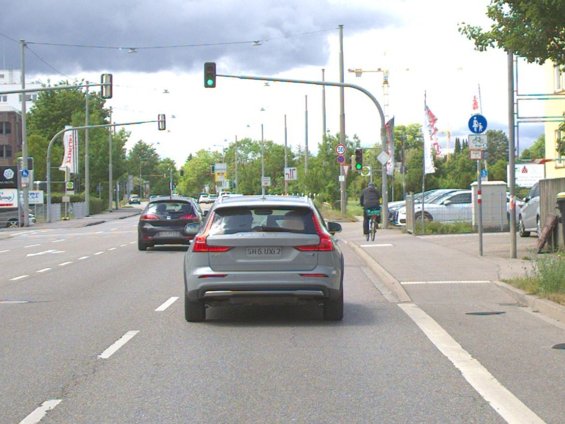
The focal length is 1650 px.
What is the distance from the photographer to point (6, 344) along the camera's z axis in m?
16.3

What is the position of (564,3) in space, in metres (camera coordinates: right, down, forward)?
(3.53, -2.59, 20.66)

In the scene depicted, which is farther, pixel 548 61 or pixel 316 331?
pixel 548 61

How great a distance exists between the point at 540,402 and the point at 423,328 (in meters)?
6.26

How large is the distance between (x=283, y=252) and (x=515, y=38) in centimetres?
603

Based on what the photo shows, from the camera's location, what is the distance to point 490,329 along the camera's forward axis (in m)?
18.0

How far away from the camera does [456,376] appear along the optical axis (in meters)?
13.4

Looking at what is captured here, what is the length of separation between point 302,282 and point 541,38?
6002 mm

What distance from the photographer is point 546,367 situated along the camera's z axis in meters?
14.2

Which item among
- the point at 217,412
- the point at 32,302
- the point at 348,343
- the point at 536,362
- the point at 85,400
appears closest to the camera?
the point at 217,412

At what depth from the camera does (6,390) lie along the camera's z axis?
12.5m

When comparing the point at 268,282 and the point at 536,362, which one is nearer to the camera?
the point at 536,362

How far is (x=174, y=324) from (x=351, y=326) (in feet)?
6.63

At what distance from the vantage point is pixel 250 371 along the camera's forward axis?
13.9m

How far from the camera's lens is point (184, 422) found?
10.8m

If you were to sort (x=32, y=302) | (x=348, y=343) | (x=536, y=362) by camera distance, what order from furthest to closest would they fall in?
(x=32, y=302)
(x=348, y=343)
(x=536, y=362)

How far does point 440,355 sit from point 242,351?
1.87m

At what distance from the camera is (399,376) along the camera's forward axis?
13.5m

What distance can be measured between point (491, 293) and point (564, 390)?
11.5 m

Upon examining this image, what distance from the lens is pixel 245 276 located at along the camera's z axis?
58.8ft

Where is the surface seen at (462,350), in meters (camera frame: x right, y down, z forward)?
(1.71, 1.30, 15.63)

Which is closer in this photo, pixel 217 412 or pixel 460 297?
pixel 217 412

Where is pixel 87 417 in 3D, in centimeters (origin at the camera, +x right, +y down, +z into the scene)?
(-129, 135, 1094)
